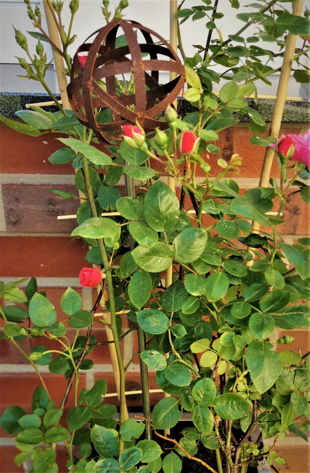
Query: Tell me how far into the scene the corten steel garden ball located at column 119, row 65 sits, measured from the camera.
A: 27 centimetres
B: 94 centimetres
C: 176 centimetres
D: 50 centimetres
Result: D: 50 centimetres
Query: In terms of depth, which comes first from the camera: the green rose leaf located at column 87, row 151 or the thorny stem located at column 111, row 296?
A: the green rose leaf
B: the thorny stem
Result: A: the green rose leaf
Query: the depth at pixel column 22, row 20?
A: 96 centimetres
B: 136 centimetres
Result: A: 96 centimetres
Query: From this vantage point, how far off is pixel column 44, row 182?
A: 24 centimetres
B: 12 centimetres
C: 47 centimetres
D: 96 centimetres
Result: D: 96 centimetres
